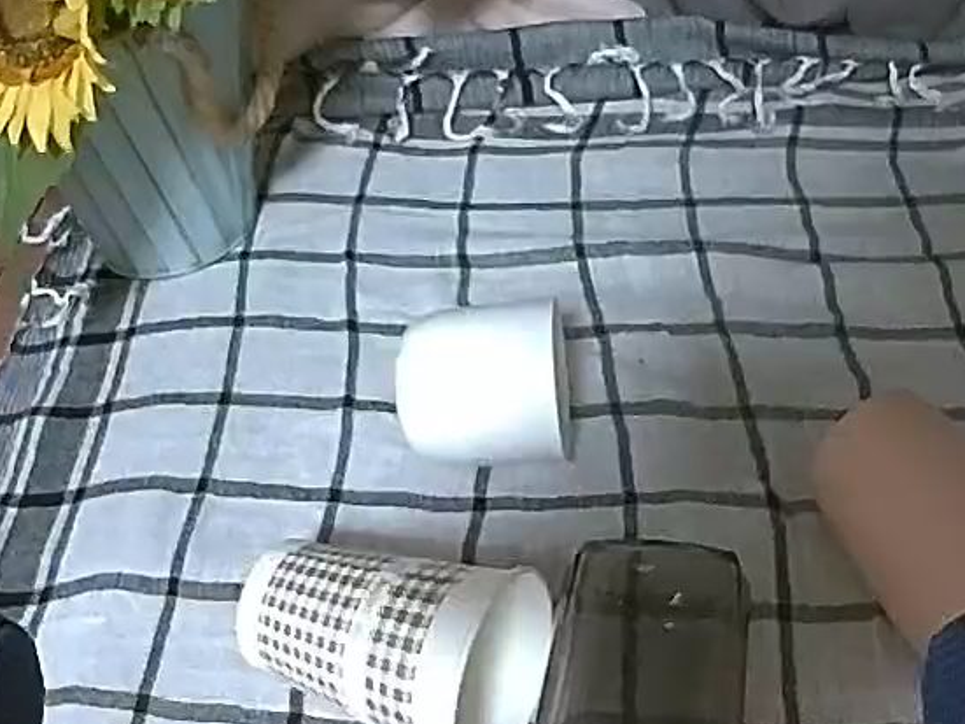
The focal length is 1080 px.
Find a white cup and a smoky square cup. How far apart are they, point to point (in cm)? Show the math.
White cup: pixel (484, 379), depth ≈ 42.0 cm
Smoky square cup: pixel (645, 693), depth ≈ 37.0 cm
Offset in the image plane ≈ 12.6 cm
Depth offset = 42.0 − 37.0 = 5.0 cm
Total distance = √(offset in the image plane² + depth offset²) = √(12.6² + 5.0²) = 13.6 cm
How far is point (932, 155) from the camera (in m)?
0.597
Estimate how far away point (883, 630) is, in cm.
37.6
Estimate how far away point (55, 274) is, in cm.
58.5
